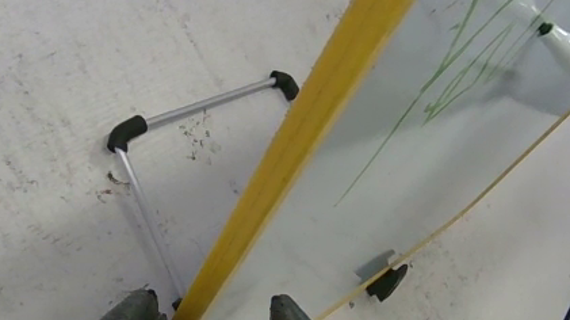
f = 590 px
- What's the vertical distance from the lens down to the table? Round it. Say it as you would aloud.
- twenty-eight centimetres
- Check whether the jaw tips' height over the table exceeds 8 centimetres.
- yes
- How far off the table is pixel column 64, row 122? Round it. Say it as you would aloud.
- zero centimetres
